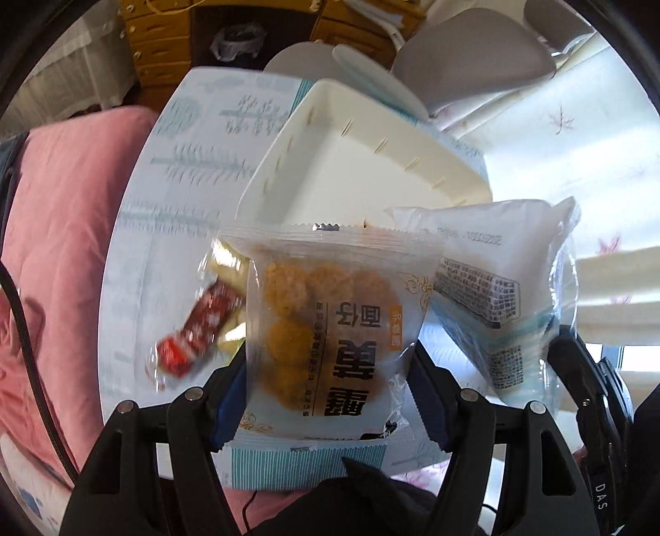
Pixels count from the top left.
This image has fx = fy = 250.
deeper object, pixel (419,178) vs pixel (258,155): pixel (419,178)
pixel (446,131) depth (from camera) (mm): 503
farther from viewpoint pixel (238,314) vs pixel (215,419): pixel (238,314)
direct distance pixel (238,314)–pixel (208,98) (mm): 341
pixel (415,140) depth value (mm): 306
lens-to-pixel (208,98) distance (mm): 295
